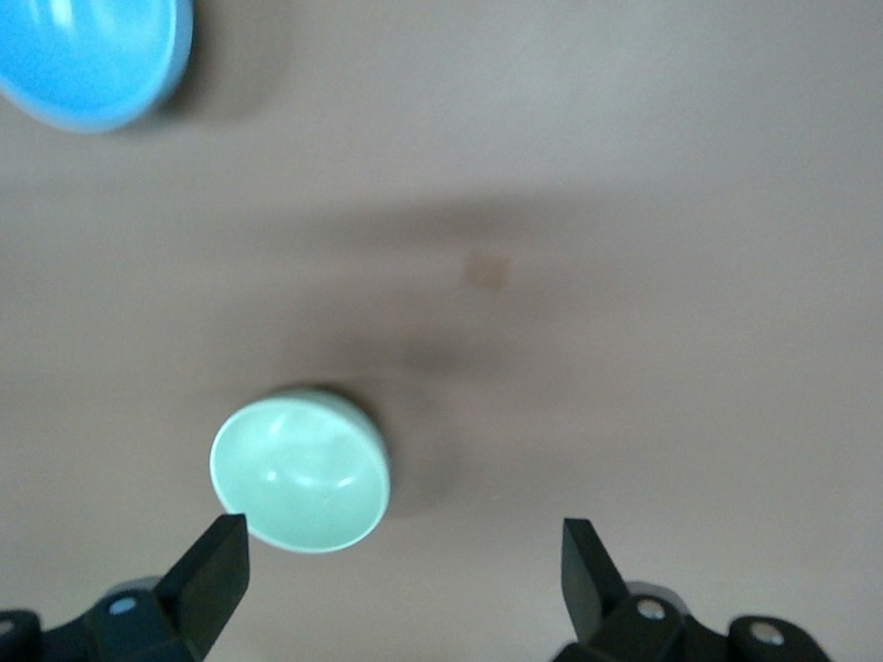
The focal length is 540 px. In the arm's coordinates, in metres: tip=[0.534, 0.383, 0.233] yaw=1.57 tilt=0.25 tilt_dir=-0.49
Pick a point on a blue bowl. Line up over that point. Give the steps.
Blue bowl: at (87, 65)
Spot straight below the gripper: (465, 307)
Gap right in the picture ≈ -0.232 m
Gap up in the picture ≈ 0.162 m
Picture right, in the arm's axes = (cos(yaw), sin(yaw)) = (cos(1.57), sin(1.57)) = (0.001, 1.000)
Picture up, in the arm's axes = (-sin(yaw), cos(yaw)) = (-1.000, 0.001)
Move = gap right × picture right + gap up × picture up = -0.232 × (0.001, 1.000) + 0.162 × (-1.000, 0.001) = (-0.162, -0.232) m
Goal = tip + move = (0.534, 0.383) + (-0.162, -0.232) = (0.372, 0.151) m
Distance to move = √((-0.162)² + (-0.232)²) = 0.283 m
Lined up before moving (within 0.02 m)? 0.283 ≥ 0.02, so no
